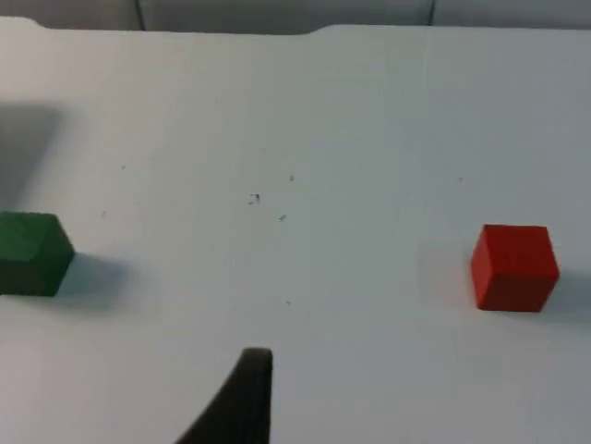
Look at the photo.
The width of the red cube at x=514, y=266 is 7.1 centimeters.
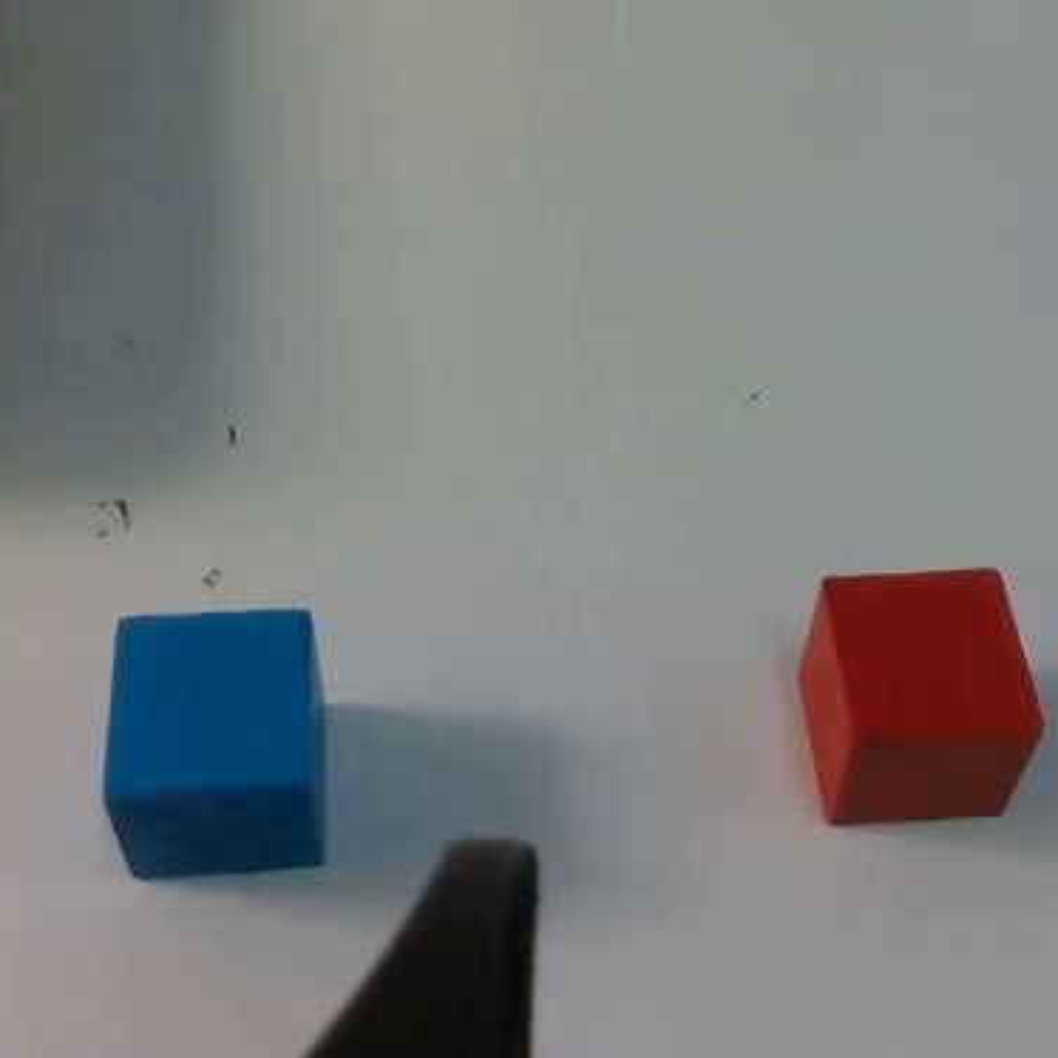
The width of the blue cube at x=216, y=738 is 5.2 centimeters.
